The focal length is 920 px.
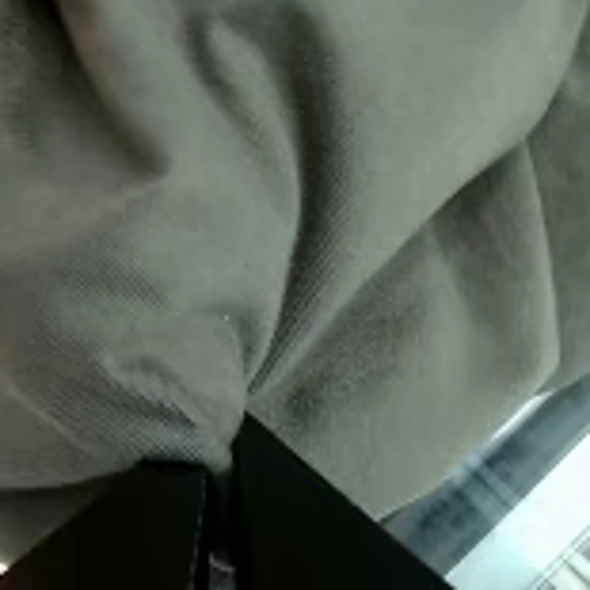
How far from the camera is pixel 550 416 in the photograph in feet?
1.104

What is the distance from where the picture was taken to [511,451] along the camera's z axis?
337 millimetres

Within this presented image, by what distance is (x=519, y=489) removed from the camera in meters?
0.337

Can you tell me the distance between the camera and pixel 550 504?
13.52 inches

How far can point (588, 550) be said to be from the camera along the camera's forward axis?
36.2 cm

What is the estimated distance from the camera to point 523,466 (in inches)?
13.27

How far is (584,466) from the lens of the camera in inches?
13.49

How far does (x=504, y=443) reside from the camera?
13.30 inches
